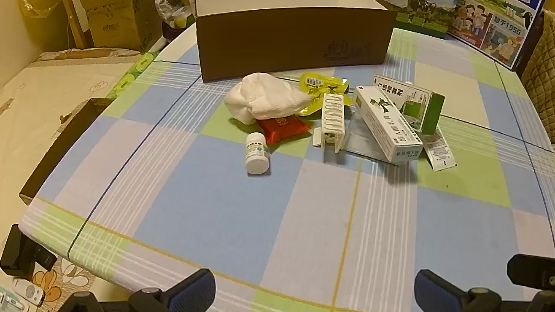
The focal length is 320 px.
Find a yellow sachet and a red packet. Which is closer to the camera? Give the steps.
Yellow sachet: at (319, 83), depth ≈ 48.5 cm
Red packet: at (284, 127), depth ≈ 38.9 cm
Depths: 38.9 < 48.5
Closer: red packet
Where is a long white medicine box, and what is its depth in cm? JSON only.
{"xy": [387, 123], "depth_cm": 35.5}
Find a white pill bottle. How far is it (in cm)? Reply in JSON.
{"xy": [256, 154], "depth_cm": 34.8}
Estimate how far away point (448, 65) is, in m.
0.603
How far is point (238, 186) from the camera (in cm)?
35.1
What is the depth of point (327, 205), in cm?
34.8
